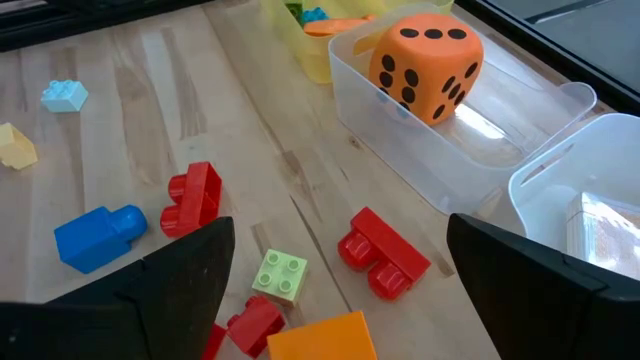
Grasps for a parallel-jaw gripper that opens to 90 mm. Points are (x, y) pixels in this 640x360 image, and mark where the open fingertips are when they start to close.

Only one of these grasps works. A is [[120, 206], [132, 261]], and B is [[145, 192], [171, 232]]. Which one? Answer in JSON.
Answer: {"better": "A", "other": "slips"}

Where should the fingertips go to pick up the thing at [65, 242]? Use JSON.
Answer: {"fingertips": [[58, 261], [163, 213]]}

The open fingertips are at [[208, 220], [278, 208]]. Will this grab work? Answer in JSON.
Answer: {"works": false, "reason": "finger_hits_object"}

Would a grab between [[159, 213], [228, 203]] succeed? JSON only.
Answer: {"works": true}

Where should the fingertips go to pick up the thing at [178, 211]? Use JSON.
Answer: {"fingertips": [[168, 253], [216, 167]]}

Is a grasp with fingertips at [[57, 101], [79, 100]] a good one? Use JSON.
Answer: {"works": false, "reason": "too_narrow"}

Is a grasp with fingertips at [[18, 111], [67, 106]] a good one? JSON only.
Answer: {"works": false, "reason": "finger_hits_object"}

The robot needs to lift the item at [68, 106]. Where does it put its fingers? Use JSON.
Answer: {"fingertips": [[63, 120], [83, 82]]}

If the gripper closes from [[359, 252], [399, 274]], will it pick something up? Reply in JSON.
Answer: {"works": false, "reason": "too_narrow"}

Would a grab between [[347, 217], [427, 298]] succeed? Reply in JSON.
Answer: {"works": true}

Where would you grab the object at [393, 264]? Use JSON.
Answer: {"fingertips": [[332, 242], [428, 284]]}

